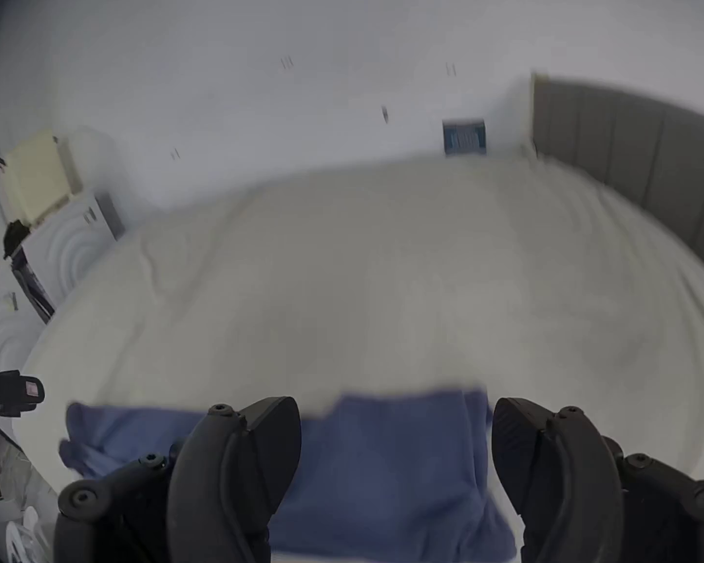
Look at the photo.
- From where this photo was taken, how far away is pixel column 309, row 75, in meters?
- 0.865 m
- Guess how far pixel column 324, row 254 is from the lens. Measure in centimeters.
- 53.8 cm
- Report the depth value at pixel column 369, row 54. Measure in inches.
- 31.5 in
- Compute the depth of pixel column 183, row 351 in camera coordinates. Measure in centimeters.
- 41.8 cm
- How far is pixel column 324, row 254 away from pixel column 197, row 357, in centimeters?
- 29.8 cm
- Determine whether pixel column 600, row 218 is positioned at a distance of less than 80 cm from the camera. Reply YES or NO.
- YES
